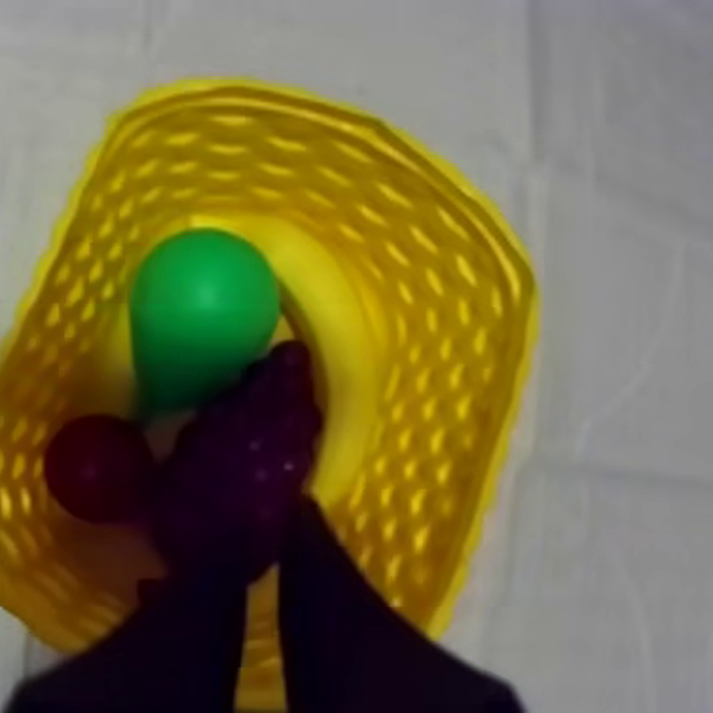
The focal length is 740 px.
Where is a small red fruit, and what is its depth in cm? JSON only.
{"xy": [101, 463], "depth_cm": 28.6}
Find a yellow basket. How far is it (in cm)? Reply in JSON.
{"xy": [241, 156], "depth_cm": 29.5}
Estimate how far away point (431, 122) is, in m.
0.40
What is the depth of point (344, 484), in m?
0.34
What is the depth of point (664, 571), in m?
0.39
